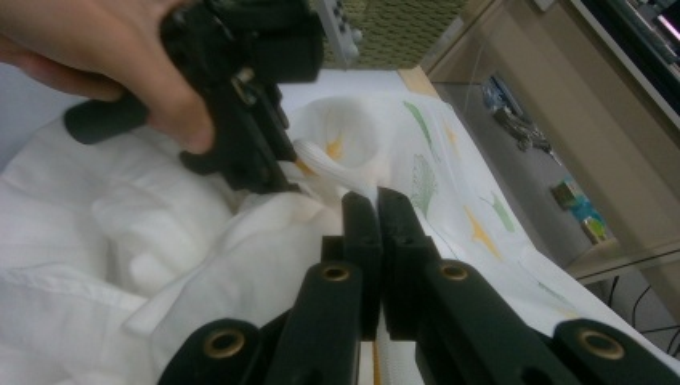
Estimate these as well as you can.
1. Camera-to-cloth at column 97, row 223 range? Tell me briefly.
Close to 211mm.
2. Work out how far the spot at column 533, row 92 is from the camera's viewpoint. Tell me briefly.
1540mm.
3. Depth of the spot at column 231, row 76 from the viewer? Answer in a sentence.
The depth is 174mm.
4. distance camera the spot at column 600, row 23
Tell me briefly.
Somewhere near 1087mm.
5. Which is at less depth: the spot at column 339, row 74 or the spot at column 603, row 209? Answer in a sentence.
The spot at column 339, row 74 is closest.
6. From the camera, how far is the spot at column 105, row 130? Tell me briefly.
Roughly 188mm.
